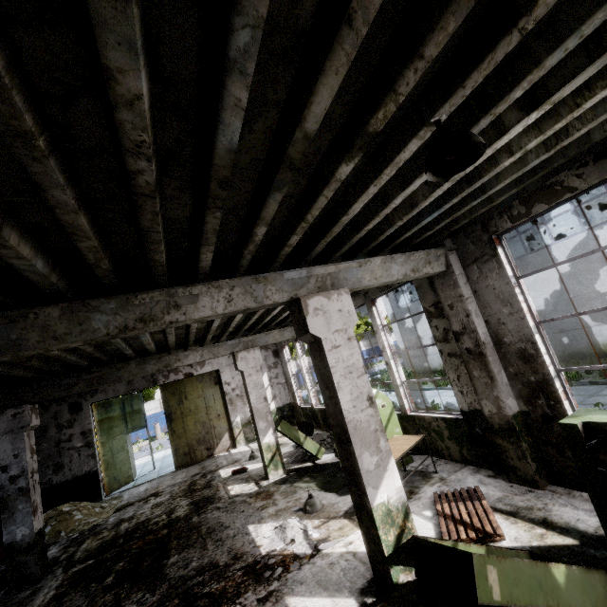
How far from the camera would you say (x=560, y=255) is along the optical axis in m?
12.7

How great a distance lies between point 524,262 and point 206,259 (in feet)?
50.5

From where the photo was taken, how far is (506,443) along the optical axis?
5324 millimetres

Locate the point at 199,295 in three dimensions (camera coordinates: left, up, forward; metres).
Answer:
(1.32, 0.10, 3.87)

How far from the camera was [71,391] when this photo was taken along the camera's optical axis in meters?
8.01

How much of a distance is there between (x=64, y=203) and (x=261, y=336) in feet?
27.2

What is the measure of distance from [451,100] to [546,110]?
1.15 m

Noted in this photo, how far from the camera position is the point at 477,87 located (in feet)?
7.69

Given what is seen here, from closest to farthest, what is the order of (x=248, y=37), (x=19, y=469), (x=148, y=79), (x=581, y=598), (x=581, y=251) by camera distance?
(x=248, y=37), (x=148, y=79), (x=581, y=598), (x=19, y=469), (x=581, y=251)

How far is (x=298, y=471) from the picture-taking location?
9.03 metres

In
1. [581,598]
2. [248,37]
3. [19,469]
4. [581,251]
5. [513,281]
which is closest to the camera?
[248,37]

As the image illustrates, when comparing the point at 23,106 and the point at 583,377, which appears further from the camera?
the point at 583,377

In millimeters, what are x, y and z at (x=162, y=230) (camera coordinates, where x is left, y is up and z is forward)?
(1329, 685, 2863)

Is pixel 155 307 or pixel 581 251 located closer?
pixel 155 307

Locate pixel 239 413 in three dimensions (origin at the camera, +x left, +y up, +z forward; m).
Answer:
(3.18, -5.49, 15.08)

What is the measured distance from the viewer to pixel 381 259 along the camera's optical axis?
503cm

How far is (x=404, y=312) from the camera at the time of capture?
70.5ft

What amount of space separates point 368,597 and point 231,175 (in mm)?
5167

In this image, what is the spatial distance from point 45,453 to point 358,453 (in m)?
14.2

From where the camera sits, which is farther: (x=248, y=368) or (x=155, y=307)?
(x=248, y=368)

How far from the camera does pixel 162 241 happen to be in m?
2.96

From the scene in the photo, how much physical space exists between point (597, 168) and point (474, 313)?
8.54 feet

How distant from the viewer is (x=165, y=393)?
14.4m
